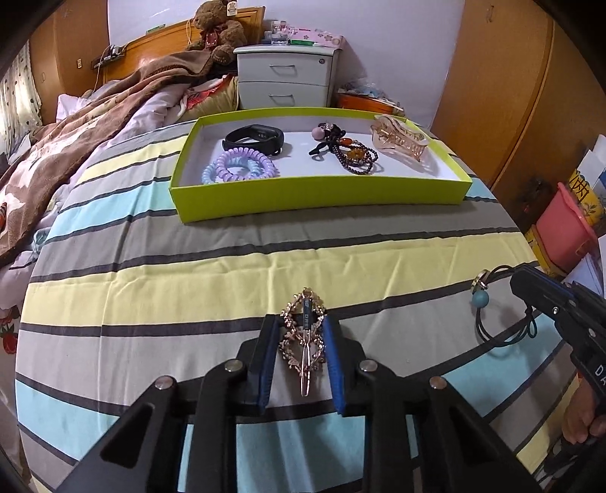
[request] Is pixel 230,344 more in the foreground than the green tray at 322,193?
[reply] Yes.
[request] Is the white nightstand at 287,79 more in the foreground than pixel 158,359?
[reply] No.
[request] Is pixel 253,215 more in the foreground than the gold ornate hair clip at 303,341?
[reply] No.
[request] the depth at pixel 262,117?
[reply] 23.8 cm.
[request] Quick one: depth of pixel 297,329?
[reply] 12.5 cm.
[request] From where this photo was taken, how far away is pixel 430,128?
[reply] 108.3 cm.
